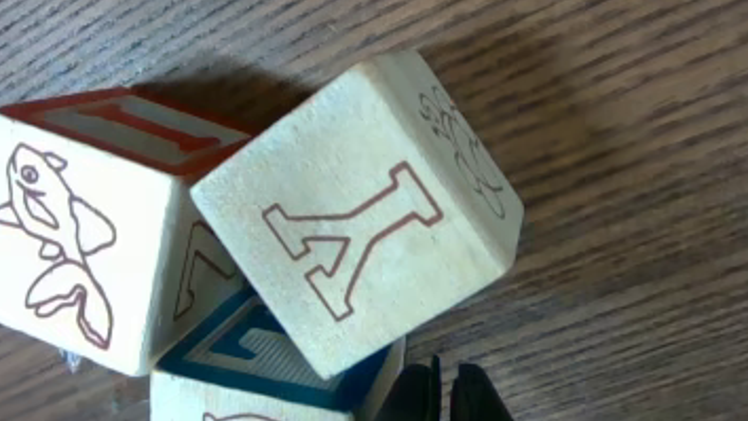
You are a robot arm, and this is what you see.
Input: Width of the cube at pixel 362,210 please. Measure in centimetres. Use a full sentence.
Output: A grasp on the cube at pixel 362,210 requires a jaw opening of about 3.5 centimeters.
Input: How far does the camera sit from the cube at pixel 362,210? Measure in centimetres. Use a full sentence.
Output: The scene depth at the cube at pixel 362,210 is 8.2 centimeters.
